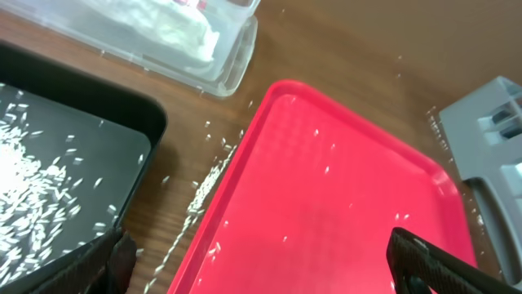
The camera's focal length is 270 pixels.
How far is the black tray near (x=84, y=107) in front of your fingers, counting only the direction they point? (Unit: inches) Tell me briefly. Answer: Close to 5.7 in.
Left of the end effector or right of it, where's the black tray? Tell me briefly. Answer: Left, no doubt.
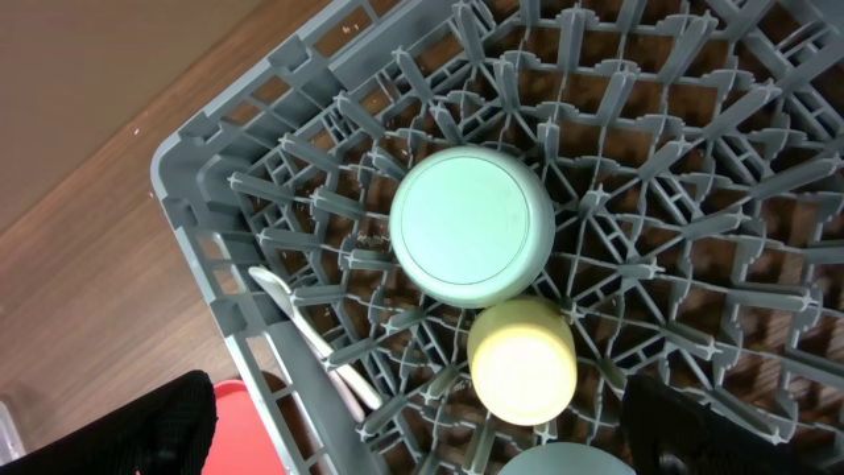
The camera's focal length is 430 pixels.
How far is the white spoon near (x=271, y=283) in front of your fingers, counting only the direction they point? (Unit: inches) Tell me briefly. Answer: Close to 9.2 in.
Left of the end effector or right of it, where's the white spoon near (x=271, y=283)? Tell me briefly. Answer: Left, no doubt.
